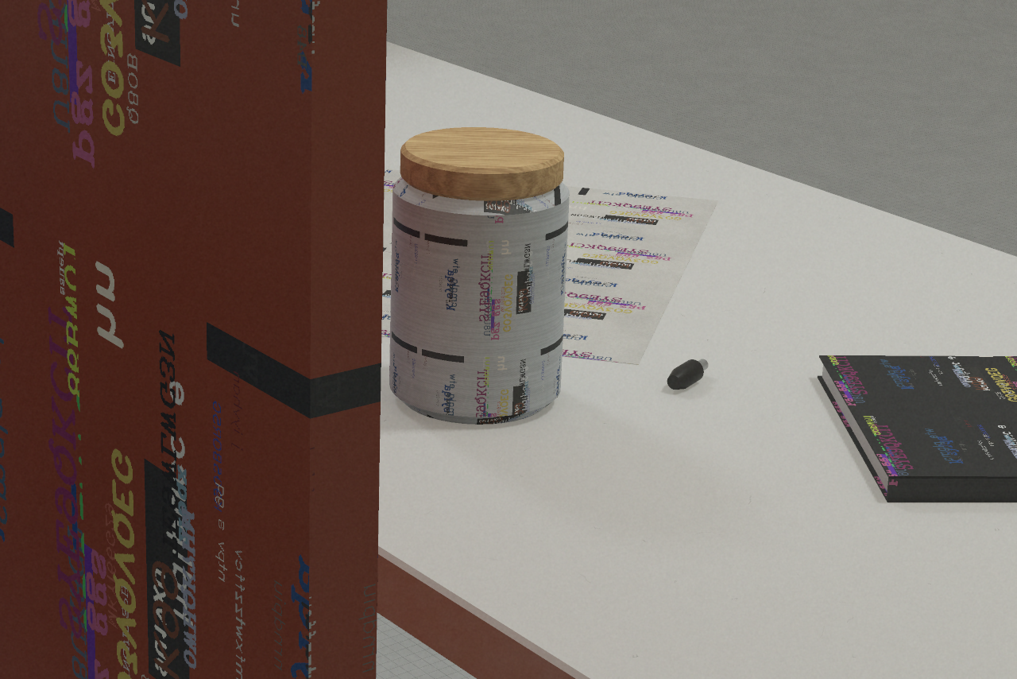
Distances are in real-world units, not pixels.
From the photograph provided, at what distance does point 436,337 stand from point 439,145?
0.087m

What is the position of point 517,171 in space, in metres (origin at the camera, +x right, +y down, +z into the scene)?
(0.004, -0.074, 1.013)

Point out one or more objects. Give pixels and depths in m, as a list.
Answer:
- plug (686, 374): 1.099 m

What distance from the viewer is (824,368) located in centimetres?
111.9

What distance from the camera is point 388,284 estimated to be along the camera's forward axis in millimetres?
1236

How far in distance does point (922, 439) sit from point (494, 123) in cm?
60.3

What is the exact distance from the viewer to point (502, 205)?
1016mm

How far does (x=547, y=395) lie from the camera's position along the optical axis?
1.061 meters

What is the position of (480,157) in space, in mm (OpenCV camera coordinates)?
(-13, -81, 1027)

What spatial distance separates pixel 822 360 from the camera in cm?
111.5

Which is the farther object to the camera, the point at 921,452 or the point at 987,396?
the point at 987,396

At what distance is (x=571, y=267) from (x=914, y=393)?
0.848ft

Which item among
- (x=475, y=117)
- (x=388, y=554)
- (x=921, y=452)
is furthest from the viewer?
(x=475, y=117)

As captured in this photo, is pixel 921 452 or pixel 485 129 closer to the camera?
pixel 921 452

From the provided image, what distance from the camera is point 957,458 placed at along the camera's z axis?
3.296 ft

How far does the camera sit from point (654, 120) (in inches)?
176.76

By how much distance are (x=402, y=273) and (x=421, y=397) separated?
58 mm

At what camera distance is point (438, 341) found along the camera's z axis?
1.037 meters
